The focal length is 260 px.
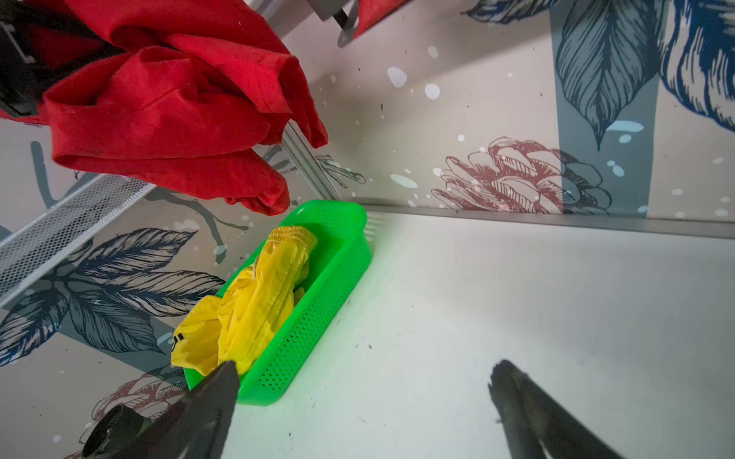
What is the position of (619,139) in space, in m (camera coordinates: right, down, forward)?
(0.298, -0.095, 0.302)

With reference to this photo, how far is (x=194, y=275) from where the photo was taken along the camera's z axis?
563 mm

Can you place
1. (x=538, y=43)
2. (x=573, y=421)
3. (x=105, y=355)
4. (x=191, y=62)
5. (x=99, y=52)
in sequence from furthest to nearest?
(x=105, y=355) → (x=538, y=43) → (x=99, y=52) → (x=191, y=62) → (x=573, y=421)

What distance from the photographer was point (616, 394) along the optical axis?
231 mm

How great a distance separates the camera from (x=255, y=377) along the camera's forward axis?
34.2 centimetres

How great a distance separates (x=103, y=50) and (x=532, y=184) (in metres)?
0.530

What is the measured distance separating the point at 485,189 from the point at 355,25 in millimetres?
336

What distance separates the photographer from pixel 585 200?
0.366 meters

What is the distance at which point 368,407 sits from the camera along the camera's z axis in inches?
13.10

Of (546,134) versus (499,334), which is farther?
(546,134)

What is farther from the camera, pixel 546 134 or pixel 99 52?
pixel 546 134

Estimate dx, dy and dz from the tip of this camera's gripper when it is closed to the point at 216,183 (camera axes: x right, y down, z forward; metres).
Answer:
(-0.139, -0.087, 0.146)

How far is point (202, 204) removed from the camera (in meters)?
0.562

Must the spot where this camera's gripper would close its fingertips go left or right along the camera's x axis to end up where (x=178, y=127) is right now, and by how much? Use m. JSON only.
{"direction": "left", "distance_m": 0.150}

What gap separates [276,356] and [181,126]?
0.994ft

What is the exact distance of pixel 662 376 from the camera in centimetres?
22.4

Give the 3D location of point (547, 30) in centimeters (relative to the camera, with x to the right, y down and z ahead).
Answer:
(19.4, -19.5, 27.5)

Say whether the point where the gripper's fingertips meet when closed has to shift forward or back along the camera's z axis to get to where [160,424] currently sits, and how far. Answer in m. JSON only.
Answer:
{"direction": "back", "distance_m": 0.030}

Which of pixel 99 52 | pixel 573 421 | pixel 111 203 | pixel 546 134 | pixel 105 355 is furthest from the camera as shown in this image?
pixel 105 355

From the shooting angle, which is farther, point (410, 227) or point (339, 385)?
point (410, 227)

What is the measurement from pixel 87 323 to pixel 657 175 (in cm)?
87.9

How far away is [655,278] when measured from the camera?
0.271 meters

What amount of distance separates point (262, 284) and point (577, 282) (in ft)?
1.464

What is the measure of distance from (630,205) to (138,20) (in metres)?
0.561

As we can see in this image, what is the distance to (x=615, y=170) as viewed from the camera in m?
0.324

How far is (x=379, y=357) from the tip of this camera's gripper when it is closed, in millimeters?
305

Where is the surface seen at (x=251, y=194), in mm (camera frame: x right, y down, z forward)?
(-115, -29, 258)
